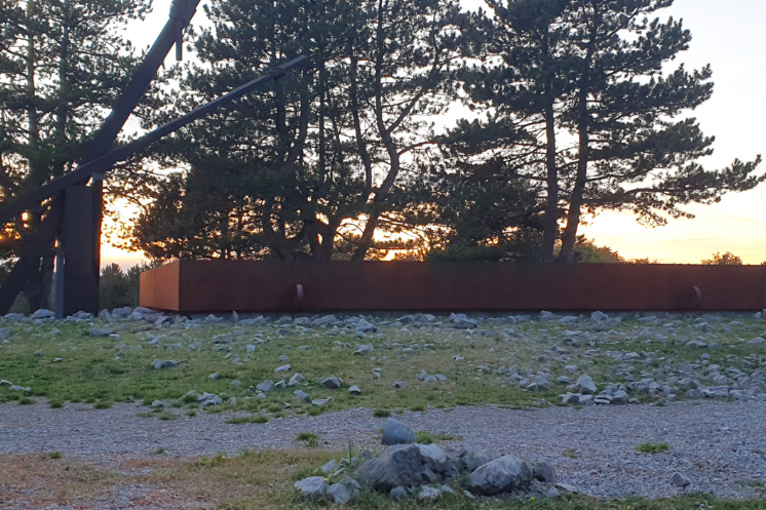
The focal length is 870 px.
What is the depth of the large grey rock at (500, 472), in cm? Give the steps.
Edges: (467, 483), (531, 468)
Physical size ~ 39.6 cm
Apparent size = sqrt((531 - 467)**2 + (483 - 468)**2) = 66 px
Depth = focal length * physical size / apparent size = 870 * 39.6 / 66 = 522.0 cm
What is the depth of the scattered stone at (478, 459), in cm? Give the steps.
Edges: (466, 470), (499, 453)
Physical size ~ 24.2 cm
Apparent size = sqrt((499 - 466)**2 + (470 - 453)**2) = 37 px
Depth = focal length * physical size / apparent size = 870 * 24.2 / 37 = 569.0 cm
